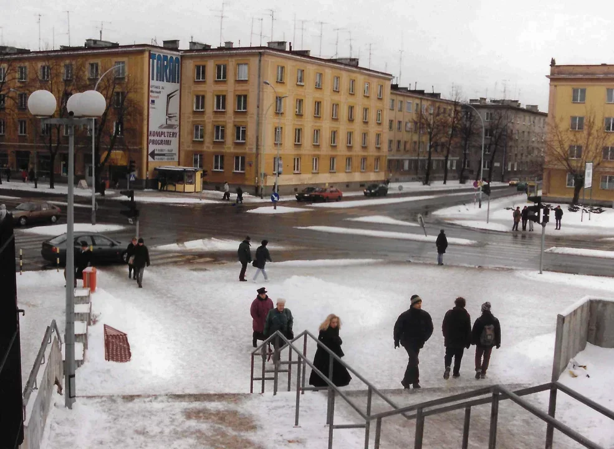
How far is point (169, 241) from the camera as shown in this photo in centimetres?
3183

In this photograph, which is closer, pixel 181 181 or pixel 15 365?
pixel 15 365

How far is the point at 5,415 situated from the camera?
383cm

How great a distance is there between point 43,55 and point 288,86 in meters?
23.8

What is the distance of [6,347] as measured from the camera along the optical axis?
3822 mm

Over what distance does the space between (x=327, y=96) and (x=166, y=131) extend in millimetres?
15789

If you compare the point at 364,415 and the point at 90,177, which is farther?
the point at 90,177

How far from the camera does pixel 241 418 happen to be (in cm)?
941

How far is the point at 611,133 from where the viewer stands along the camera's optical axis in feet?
195

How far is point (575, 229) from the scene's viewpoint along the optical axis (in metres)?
44.9

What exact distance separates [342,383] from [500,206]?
52.3 meters

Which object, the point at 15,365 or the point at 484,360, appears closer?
the point at 15,365

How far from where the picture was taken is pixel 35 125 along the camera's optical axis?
221 feet

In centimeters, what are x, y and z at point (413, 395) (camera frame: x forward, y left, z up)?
(1119, -168, -268)

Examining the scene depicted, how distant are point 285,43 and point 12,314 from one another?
209ft

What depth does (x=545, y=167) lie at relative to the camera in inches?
2458

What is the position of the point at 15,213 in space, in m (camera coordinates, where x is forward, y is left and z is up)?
(35.41, 14.49, 0.54)

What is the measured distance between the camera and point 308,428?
920 centimetres

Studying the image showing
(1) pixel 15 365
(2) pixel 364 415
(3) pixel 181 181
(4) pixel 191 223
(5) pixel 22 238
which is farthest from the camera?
(3) pixel 181 181

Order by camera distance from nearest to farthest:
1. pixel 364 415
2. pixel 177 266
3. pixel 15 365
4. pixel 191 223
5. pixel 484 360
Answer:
pixel 15 365 < pixel 364 415 < pixel 484 360 < pixel 177 266 < pixel 191 223

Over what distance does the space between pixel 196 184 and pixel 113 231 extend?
86.0ft

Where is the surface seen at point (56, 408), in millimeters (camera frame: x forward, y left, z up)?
(9352, 3294, -2422)

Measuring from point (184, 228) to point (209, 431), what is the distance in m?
28.2
